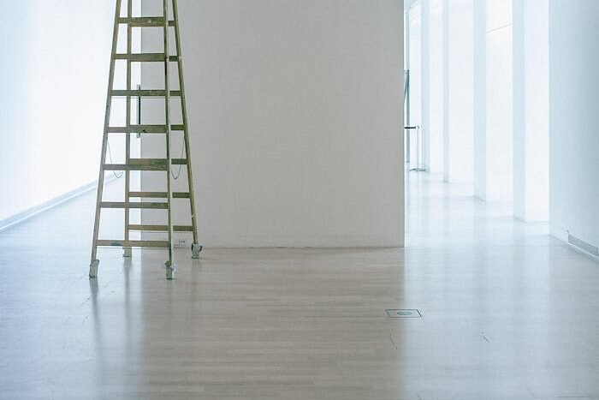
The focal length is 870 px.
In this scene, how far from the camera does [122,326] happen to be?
16.1ft

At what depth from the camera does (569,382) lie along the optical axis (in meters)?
3.81

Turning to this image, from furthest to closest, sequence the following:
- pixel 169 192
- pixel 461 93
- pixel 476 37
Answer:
1. pixel 461 93
2. pixel 476 37
3. pixel 169 192

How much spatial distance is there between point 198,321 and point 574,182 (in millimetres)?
4176

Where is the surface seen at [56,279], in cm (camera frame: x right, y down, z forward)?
(-175, 57, 629)

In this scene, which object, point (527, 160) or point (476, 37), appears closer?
point (527, 160)

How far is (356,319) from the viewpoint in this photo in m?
5.04

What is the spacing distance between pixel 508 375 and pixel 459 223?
545 cm

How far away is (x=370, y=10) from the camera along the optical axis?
7758mm

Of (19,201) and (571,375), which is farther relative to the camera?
(19,201)

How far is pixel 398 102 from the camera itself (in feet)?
25.5

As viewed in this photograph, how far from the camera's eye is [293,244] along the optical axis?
7.82m

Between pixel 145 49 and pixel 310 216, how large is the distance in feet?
6.92

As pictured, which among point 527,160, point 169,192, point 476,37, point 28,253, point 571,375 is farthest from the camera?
point 476,37

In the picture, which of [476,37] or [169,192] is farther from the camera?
[476,37]

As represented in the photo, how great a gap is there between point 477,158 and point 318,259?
5623 millimetres

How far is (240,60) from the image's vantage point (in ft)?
25.6

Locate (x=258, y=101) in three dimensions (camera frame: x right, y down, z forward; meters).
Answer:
(-0.37, -0.88, 7.83)

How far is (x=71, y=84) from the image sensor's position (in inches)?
497

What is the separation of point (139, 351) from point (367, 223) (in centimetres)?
377

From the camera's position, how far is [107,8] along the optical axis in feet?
52.3

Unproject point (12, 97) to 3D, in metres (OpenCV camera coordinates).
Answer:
(-3.16, -1.13, 9.60)

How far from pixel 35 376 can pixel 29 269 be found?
2.93 metres
